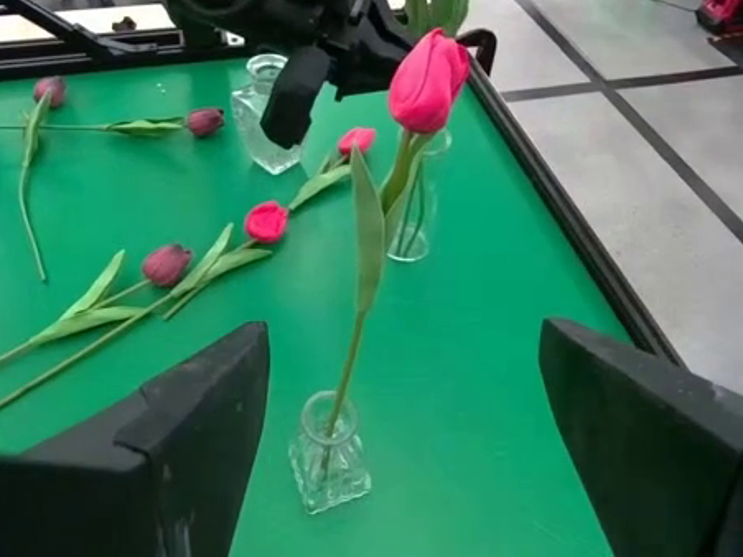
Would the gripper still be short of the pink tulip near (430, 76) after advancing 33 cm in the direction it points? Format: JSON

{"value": false}

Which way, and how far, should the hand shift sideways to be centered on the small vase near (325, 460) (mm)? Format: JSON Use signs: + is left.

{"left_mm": 26}

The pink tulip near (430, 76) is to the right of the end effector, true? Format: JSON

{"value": true}

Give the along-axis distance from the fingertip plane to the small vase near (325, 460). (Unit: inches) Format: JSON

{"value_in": 8}

